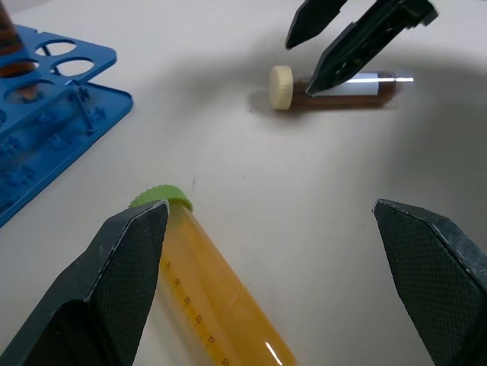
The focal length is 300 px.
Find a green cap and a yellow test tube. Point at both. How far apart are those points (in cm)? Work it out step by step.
Green cap: at (168, 192), depth ≈ 15.1 cm
Yellow test tube: at (237, 335), depth ≈ 11.5 cm
Offset in the image plane ≈ 6.4 cm
Depth offset = 15.1 - 11.5 = 3.6 cm
Distance = √(offset in the image plane² + depth offset²) = √(6.4² + 3.6²) = 7.3 cm
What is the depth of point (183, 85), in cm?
26.4
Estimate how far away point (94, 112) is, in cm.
23.1
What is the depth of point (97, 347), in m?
0.06
